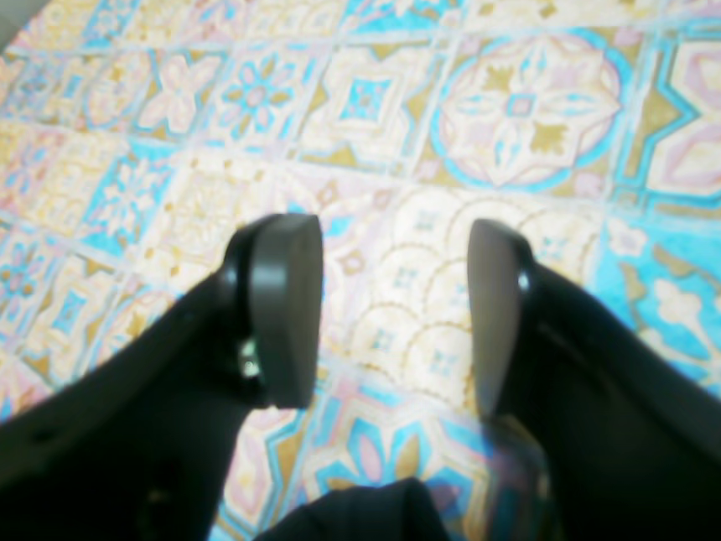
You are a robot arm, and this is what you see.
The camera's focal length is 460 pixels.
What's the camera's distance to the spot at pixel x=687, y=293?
About 14.4 centimetres.

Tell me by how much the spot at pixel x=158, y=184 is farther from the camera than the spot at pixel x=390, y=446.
About 14.5 centimetres.

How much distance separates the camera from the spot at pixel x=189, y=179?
About 30.5 centimetres.

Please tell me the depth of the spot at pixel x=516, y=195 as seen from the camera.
About 18.7 centimetres.

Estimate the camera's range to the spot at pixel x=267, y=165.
About 27.1 centimetres.

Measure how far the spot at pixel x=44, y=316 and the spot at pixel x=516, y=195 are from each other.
About 32.8 centimetres.

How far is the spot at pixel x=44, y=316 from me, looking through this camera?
About 33.4 centimetres.

